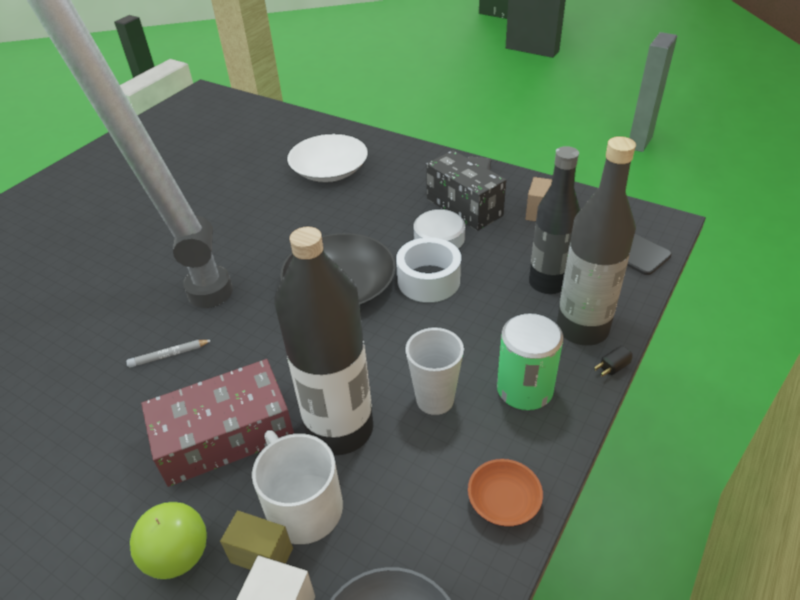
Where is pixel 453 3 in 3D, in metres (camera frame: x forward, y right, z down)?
(3.914, 0.318, -1.760)

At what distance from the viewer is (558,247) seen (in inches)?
37.43

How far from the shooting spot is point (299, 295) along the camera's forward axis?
2.150 feet

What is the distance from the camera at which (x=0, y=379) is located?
938 millimetres

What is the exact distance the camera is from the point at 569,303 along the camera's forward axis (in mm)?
903

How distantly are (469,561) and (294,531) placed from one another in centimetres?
19.3

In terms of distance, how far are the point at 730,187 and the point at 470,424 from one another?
2.05 m

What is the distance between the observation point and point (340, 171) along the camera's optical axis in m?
1.28

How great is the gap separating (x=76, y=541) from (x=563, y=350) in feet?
2.16

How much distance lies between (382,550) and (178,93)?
124.5cm

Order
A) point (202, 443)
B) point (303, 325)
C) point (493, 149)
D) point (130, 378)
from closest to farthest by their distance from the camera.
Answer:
point (303, 325), point (202, 443), point (130, 378), point (493, 149)

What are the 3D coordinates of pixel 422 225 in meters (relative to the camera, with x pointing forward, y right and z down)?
(1.097, 0.037, -0.124)

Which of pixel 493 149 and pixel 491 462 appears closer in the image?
pixel 491 462

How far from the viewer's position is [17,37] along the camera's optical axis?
3782mm

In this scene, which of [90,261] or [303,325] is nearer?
[303,325]

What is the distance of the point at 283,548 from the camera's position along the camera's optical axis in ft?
2.32

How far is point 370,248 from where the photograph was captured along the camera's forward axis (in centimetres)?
107.9
